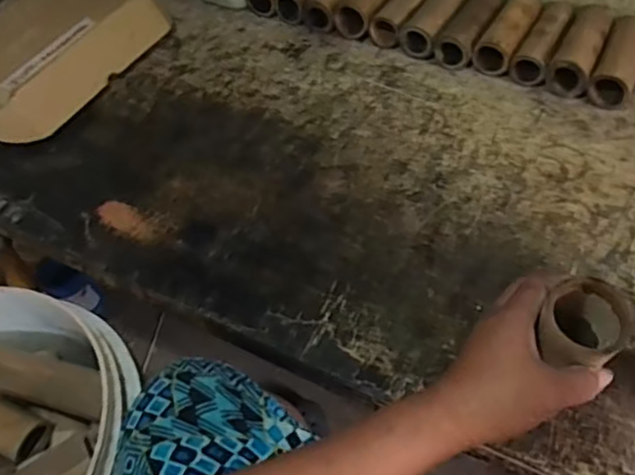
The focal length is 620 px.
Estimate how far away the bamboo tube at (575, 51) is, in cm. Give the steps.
Opposite edges: (595, 5), (559, 96)
Physical size ≈ 14.1 cm
Size in pixels = √((595 - 559)² + (96 - 5)²) = 98 px
Distance = focal length × physical size / size in pixels = 620 × 14.1 / 98 = 89.2 cm
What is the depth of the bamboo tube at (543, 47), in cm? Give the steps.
Opposite edges: (557, 1), (521, 84)
Physical size ≈ 13.4 cm
Size in pixels = √((557 - 521)² + (84 - 1)²) = 90 px
Distance = focal length × physical size / size in pixels = 620 × 13.4 / 90 = 92.3 cm
